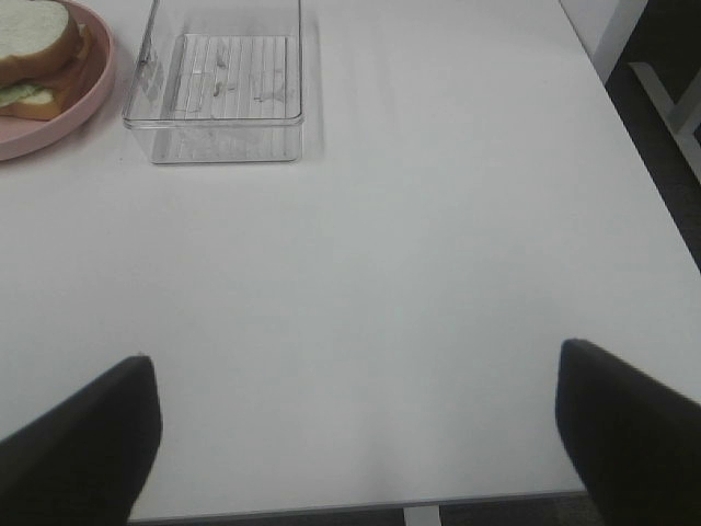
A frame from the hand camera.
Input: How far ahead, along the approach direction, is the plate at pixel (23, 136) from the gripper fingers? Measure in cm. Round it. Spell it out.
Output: Thirty-three centimetres
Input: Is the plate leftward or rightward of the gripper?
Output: Left
